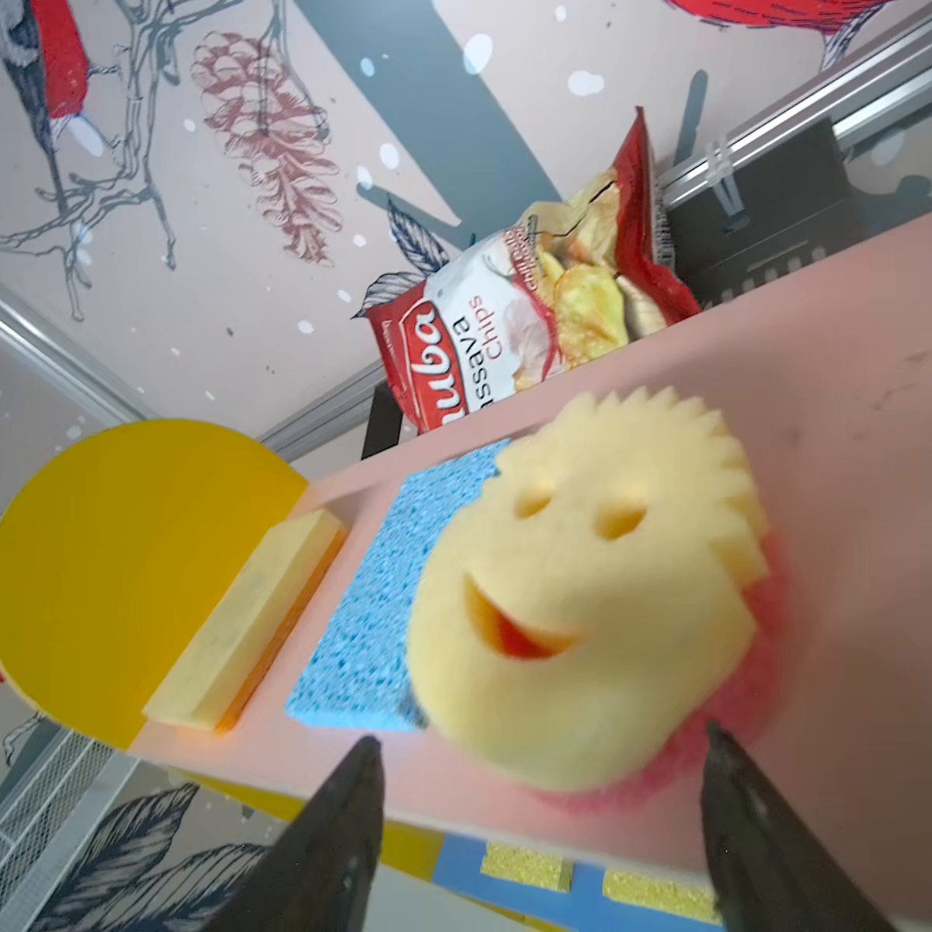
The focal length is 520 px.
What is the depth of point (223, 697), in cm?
25.0
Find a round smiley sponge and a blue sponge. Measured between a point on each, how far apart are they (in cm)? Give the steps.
Round smiley sponge: at (585, 626), depth ≈ 11.4 cm
Blue sponge: at (352, 690), depth ≈ 19.0 cm
Gap across the image ≈ 9.0 cm
Depth gap = 19.0 − 11.4 = 7.6 cm
Distance = √(gap across the image² + depth gap²) = √(9.0² + 7.6²) = 11.8 cm
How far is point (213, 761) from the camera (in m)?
0.246
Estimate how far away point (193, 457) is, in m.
0.373
